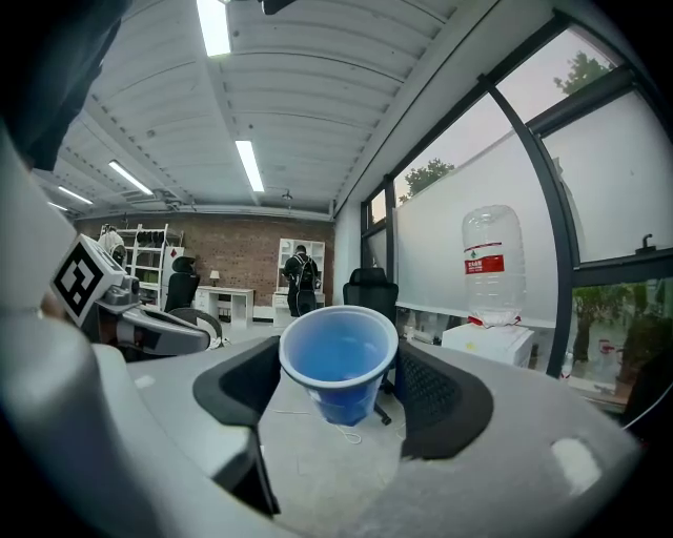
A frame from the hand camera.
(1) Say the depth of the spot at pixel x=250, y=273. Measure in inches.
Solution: About 126.0 in
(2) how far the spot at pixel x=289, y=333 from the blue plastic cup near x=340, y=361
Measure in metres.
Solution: About 0.048 m
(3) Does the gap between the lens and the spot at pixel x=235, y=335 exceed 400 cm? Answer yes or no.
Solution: No
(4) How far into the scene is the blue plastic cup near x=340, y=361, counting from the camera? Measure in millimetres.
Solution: About 108 mm
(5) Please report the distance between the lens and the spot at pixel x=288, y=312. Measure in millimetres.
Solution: About 2676 mm
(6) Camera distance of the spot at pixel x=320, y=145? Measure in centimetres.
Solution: About 183.2 cm
